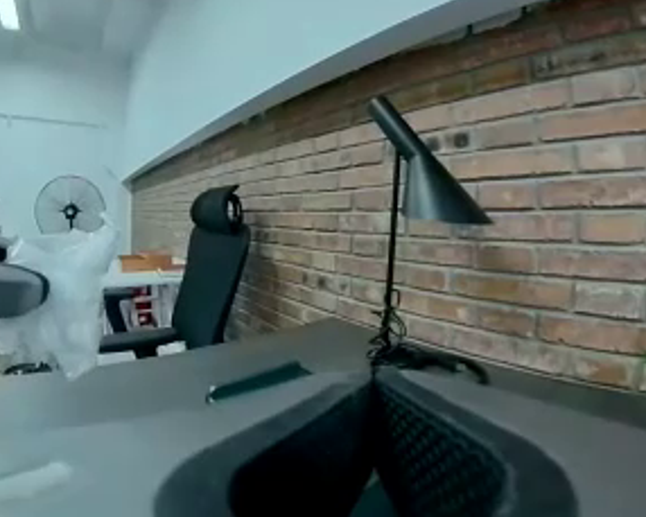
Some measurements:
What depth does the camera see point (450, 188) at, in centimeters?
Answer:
50.7 centimeters
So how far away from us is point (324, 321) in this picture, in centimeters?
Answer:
96.2 centimeters
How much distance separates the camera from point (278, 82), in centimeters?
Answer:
92.1 centimeters
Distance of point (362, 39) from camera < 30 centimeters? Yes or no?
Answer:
no
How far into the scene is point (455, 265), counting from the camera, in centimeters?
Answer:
68.1 centimeters
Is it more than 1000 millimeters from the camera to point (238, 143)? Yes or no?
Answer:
yes
